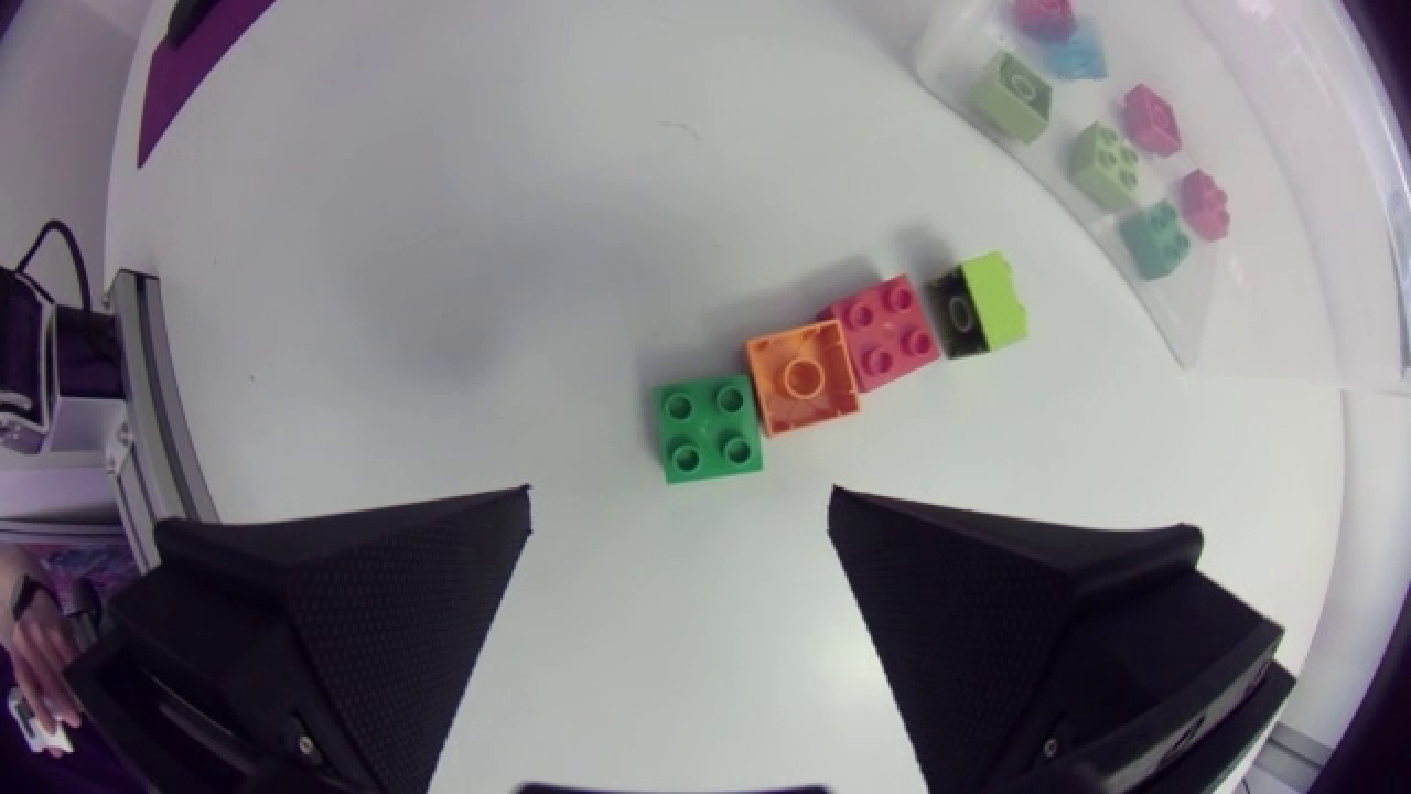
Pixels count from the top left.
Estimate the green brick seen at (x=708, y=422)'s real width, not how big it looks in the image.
about 3.2 cm
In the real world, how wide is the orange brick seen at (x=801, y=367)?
about 3.1 cm
